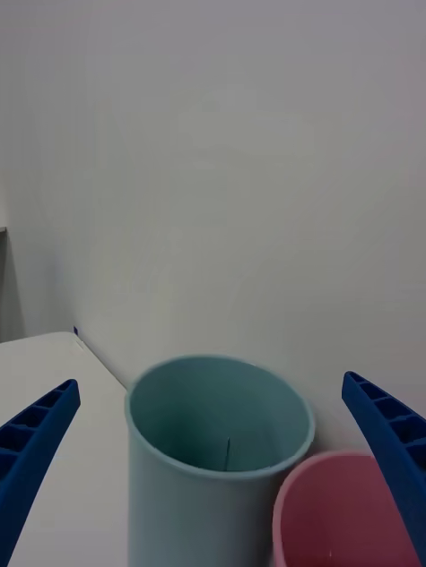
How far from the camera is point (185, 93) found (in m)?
0.437

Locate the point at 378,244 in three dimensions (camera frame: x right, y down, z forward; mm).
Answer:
(131, -31, 279)

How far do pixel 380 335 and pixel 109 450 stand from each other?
431 mm

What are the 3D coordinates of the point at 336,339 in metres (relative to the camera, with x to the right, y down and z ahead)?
(0.111, 0.051, 0.317)

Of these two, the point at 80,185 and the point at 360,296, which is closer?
the point at 360,296

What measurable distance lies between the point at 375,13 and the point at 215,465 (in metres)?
0.447

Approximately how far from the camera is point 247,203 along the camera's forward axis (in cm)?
37.9

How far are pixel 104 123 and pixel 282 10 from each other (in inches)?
15.17

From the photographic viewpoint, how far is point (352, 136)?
0.937ft

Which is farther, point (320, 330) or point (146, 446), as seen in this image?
point (320, 330)

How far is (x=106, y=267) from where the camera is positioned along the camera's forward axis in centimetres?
67.3

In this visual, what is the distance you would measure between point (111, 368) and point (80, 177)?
0.397m

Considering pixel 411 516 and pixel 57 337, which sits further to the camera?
pixel 57 337

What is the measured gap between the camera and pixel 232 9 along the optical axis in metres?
0.363

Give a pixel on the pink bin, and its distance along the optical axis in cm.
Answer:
(348, 517), 26.7 cm

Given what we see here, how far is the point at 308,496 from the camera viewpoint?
253 millimetres

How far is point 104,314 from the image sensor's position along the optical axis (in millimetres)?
708

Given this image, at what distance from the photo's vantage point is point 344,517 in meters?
0.267

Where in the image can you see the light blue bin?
(217, 463)
